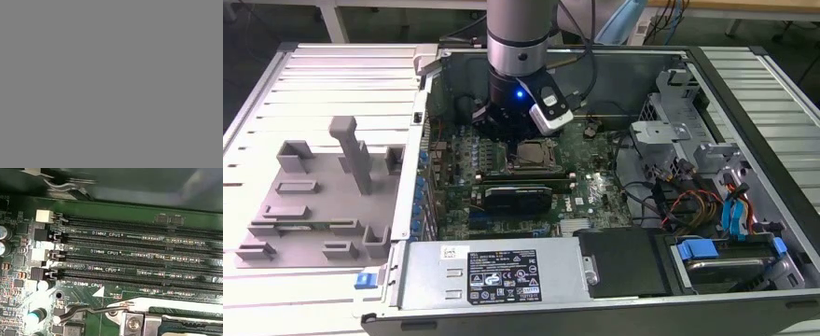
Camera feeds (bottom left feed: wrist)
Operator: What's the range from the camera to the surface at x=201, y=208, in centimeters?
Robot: 16.2 centimeters.
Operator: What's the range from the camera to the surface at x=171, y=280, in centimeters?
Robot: 16.6 centimeters.
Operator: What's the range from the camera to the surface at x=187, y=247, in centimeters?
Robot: 16.5 centimeters.
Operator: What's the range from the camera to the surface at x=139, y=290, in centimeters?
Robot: 16.7 centimeters.
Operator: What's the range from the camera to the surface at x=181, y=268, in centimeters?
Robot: 16.5 centimeters.
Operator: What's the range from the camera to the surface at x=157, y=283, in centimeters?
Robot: 16.6 centimeters.
